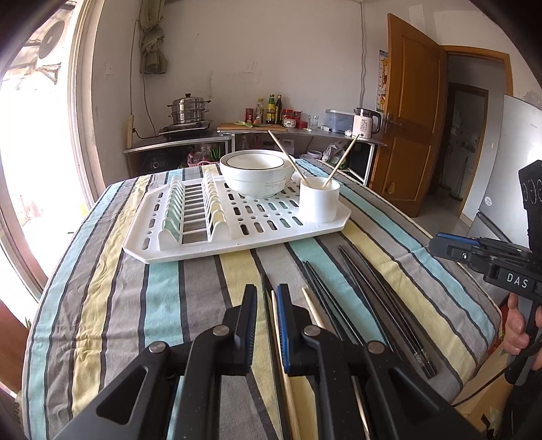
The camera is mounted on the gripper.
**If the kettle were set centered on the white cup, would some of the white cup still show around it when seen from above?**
No.

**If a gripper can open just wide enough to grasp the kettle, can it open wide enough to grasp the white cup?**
Yes.

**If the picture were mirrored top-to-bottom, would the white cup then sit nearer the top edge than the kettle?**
Yes.

